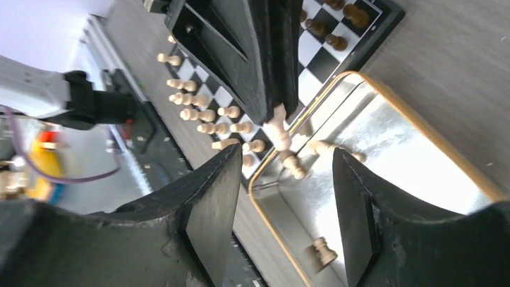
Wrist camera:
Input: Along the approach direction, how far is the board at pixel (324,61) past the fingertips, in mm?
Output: About 185mm.
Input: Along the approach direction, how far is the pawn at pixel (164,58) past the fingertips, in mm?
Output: About 297mm.
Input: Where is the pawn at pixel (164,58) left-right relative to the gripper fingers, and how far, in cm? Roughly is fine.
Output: Approximately 20cm left.
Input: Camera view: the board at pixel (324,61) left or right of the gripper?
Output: From what I can see, right.
